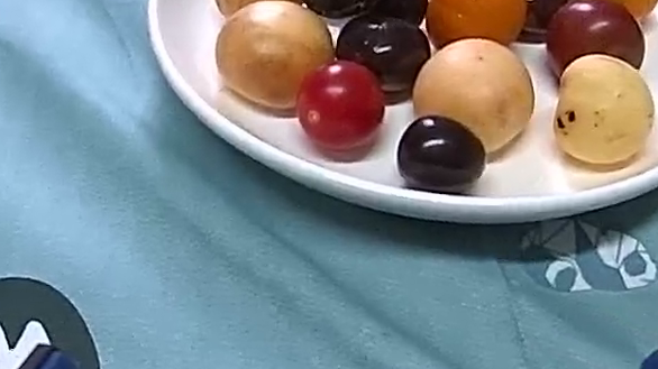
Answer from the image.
With pixel x growing to the right, is the x of the red cherry located at (340, 105) minus the x of the dark fruit located at (440, 156) negative or positive? negative
Splitting the image down the middle and listing items per half, on which half's list, right or left, does the dark fruit located at (440, 156) appear? right
